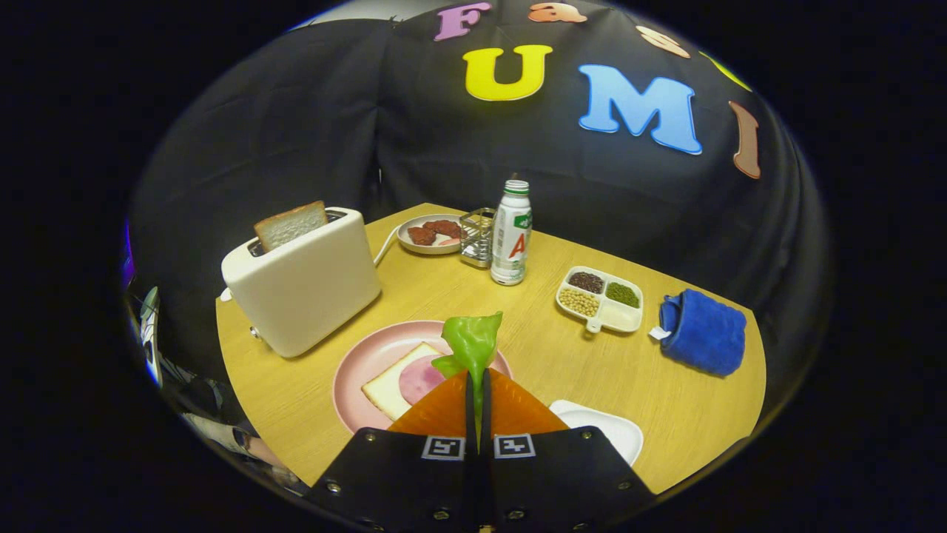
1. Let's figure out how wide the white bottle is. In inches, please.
2.4
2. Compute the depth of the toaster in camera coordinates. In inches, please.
9.8
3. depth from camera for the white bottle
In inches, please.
14.2
